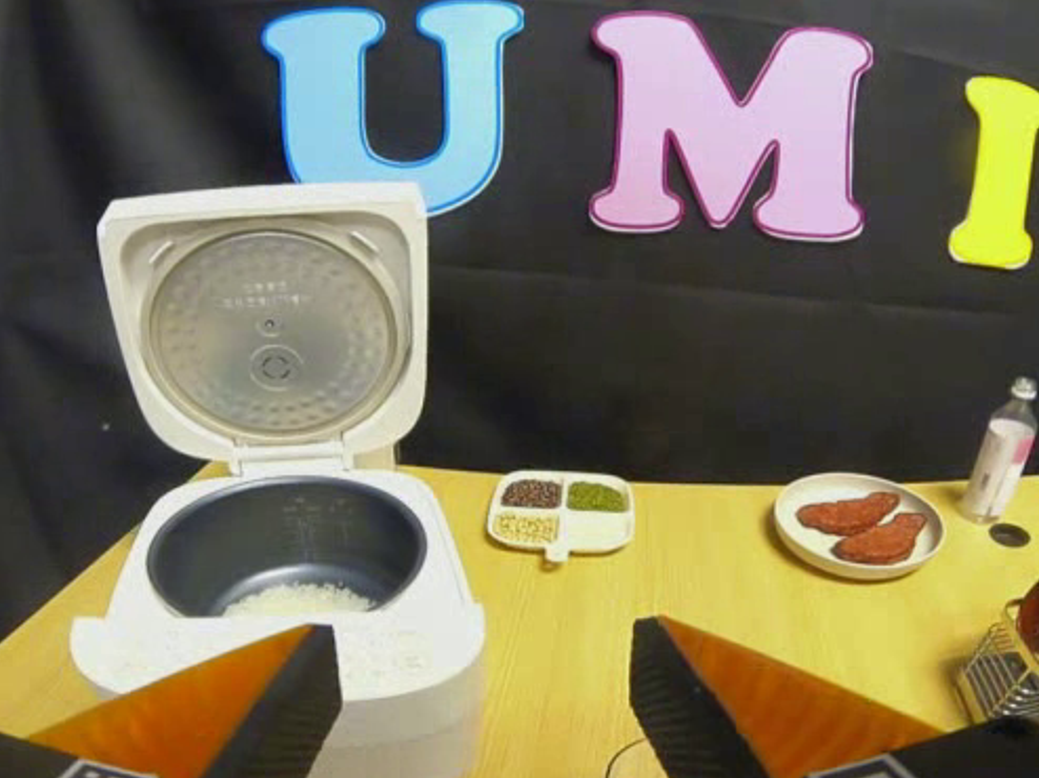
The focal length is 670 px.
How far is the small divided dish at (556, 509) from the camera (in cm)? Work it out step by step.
True size ≈ 15.9 cm
Edges: (489, 517), (634, 517)
Apparent size = 634 - 489 = 145 px
Depth = focal length · true size / apparent size = 670 · 15.9 / 145 = 73.5 cm
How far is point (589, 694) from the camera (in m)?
0.44
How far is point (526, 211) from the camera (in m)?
0.79
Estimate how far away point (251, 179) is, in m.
0.83
